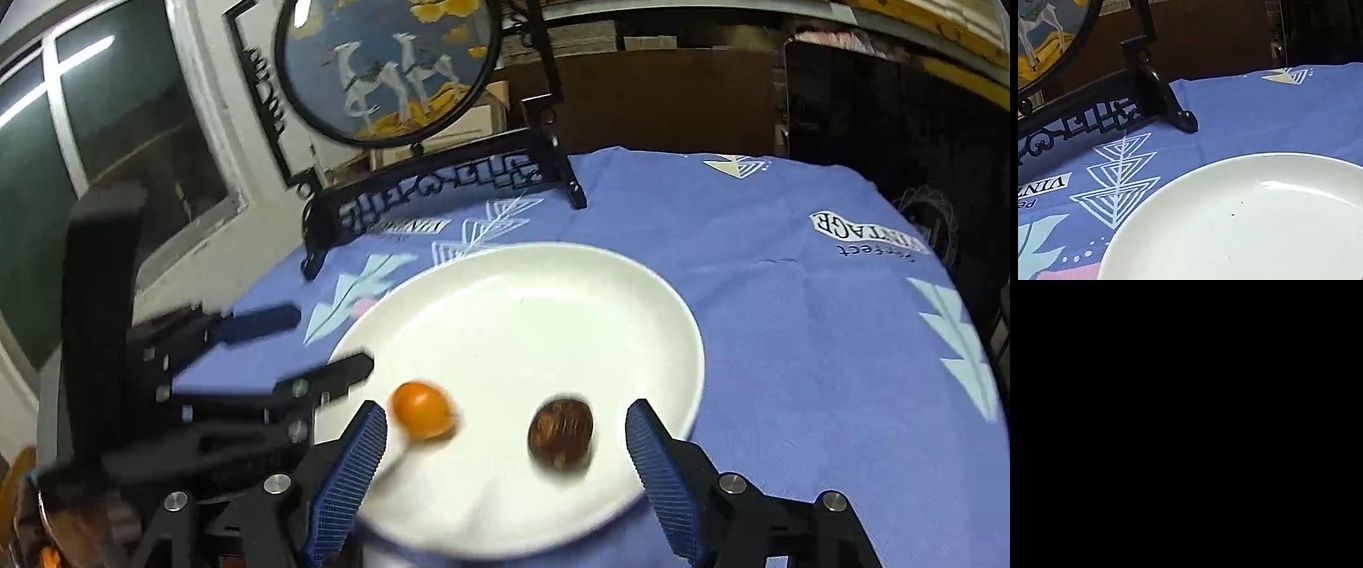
[request] Could you tell me how far apart the point at (x=1295, y=93) and the white plate at pixel (x=1201, y=257) really are? Use cm. Just the number.
[reply] 36
[request] Along the viewing direction, how far away is the white plate at pixel (x=1201, y=257)? Use cm. Just the number.
[reply] 24
[request] please estimate depth for the point at (x=1138, y=90)
Use cm. Just the number.
[reply] 47
